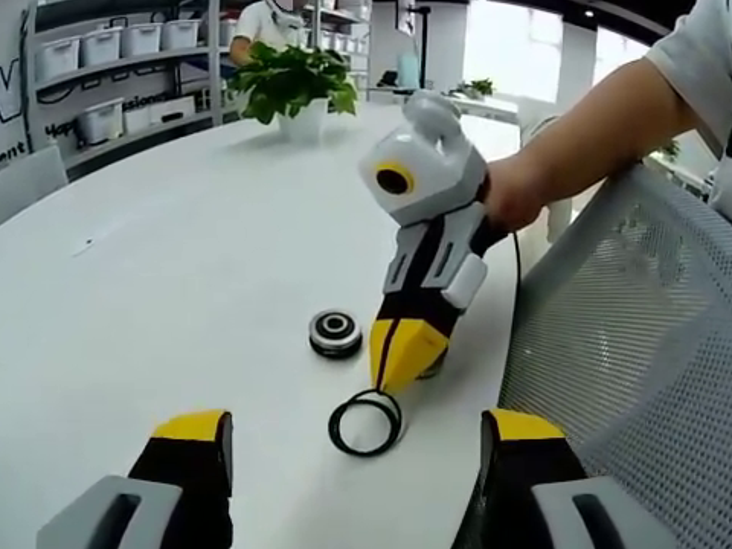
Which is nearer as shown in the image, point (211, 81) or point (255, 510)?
point (255, 510)

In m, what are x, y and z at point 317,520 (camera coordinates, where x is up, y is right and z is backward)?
(-0.142, -0.028, -0.145)

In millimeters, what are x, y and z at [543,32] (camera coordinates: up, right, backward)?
(3888, 2875, -3514)

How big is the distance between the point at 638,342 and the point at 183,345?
14.16 inches

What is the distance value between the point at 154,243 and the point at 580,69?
5901mm

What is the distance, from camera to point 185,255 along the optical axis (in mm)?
362

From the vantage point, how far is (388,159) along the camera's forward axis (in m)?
0.200

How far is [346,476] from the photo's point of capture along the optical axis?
17.1cm

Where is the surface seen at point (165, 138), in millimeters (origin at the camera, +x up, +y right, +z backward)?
(1156, -1726, -2199)

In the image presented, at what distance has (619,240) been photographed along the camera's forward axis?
223 millimetres

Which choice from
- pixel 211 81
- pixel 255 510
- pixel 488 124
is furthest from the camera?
pixel 211 81

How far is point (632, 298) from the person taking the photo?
0.610 ft

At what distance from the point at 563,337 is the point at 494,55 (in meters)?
5.624

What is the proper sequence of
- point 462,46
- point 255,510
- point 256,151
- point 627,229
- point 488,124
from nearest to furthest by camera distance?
point 255,510 → point 627,229 → point 256,151 → point 488,124 → point 462,46

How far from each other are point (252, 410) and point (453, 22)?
19.759 ft

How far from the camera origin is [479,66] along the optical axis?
428.8 centimetres

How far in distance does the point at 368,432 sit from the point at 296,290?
16.5cm

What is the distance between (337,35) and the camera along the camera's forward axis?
324.3 cm

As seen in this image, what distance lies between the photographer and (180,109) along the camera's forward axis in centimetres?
204.7

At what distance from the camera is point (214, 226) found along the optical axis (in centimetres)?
42.6

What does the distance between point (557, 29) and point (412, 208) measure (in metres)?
5.859

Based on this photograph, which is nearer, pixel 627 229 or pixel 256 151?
pixel 627 229

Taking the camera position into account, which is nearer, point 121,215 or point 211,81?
point 121,215
